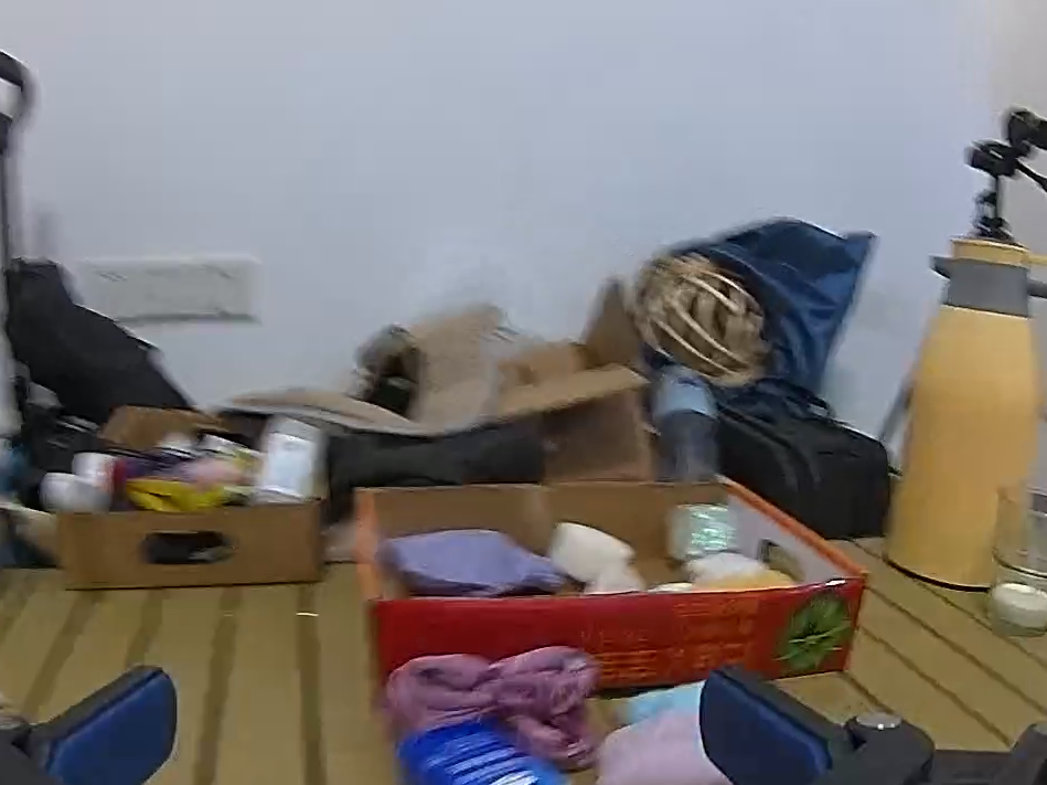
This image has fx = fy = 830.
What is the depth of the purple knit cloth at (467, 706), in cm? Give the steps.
Physical size ≈ 10.8 cm
Edges: (386, 705), (585, 708)
Size in the image = √((585 - 386)² + (708 - 705)²) = 199 px
Depth = focal length × physical size / size in the image = 830 × 10.8 / 199 = 45.0 cm
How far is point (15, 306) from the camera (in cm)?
89.0
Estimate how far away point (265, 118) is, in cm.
109.4
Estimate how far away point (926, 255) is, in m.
1.32
